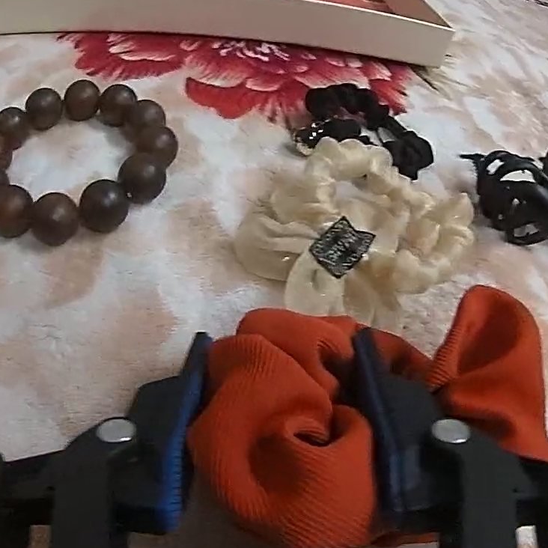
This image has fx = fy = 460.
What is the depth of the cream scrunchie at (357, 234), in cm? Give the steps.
True size ≈ 6.8 cm
Opposite edges: (270, 191), (435, 284)
Size in the image = √((435 - 270)² + (284 - 191)²) = 189 px
Distance = focal length · true size / size in the image = 460 · 6.8 / 189 = 16.6 cm
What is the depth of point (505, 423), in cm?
8.6
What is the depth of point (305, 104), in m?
0.223
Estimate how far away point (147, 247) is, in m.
0.163
